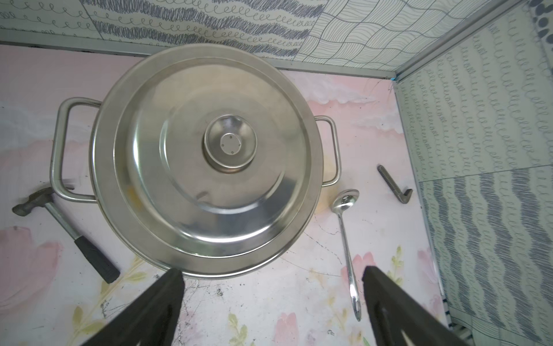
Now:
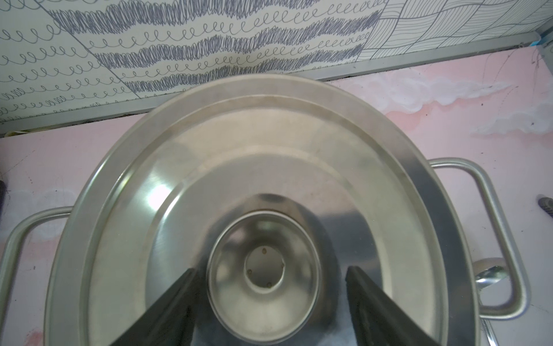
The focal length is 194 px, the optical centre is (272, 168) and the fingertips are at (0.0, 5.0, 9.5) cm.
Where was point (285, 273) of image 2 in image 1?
[240, 148]
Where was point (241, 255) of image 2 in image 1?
[218, 136]
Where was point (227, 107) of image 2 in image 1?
[210, 61]
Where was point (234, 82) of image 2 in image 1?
[217, 48]
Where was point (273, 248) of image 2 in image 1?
[235, 135]
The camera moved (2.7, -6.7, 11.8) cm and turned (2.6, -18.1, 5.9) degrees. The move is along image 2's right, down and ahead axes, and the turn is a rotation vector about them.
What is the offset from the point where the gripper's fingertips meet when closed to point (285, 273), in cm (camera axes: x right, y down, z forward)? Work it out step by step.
Same point in image 1: (240, 148)
Lens distortion: small
Without the rotation = (240, 148) rotated by (-2.6, 18.1, -5.9) degrees = (300, 157)
Parallax in y = 157 - 273 = -116 px
Pixels from centre = 157 - 168 = -11 px
Depth = (focal length * move down - pixels from centre * move ahead) / parallax = (194 * (-6.7) - (-11) * 11.8) / (-116) = (-1299.8 - (-129.8)) / (-116) = -1170 / (-116) = 10.1 cm
Right of the camera: about 0.7 cm
Down from the camera: about 5.1 cm
Offset = (right, down, depth) - fingertips = (0.7, 5.1, 10.1) - (0.0, 5.0, 9.5) = (0.7, 0.1, 0.6) cm
If I closed now, would that point be between the fingertips? yes
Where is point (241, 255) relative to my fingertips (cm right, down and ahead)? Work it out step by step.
Same point in image 1: (218, 136)
Lens distortion: small, but non-square pixels can throw off triangulation
Depth: about 10.5 cm
Right of the camera: about -1.7 cm
Down from the camera: about 4.4 cm
Offset = (right, down, depth) - fingertips = (-1.7, 4.4, 10.5) - (0.0, 5.0, 9.5) = (-1.7, -0.6, 1.0) cm
If I closed now, would that point be between the fingertips? maybe
